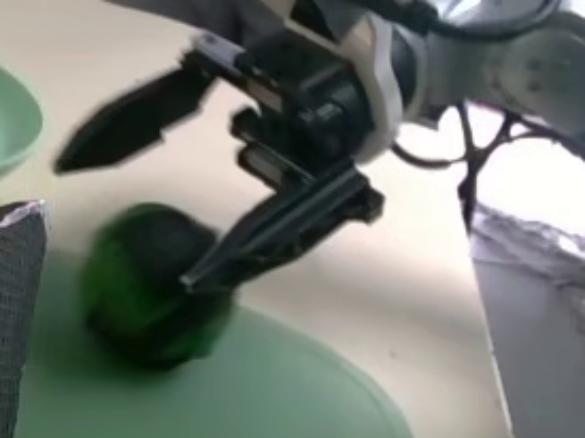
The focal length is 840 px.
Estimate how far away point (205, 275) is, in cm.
27.4
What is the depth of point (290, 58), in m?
0.320
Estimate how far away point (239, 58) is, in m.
0.325
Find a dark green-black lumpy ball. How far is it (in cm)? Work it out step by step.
Pixel: (143, 315)
Edges: (90, 255), (227, 323)
Size in pixels = √((227 - 90)² + (323 - 255)²) = 153 px
True size ≈ 5.5 cm
Distance from the camera = focal length · true size / size in pixels = 840 · 5.5 / 153 = 30.2 cm
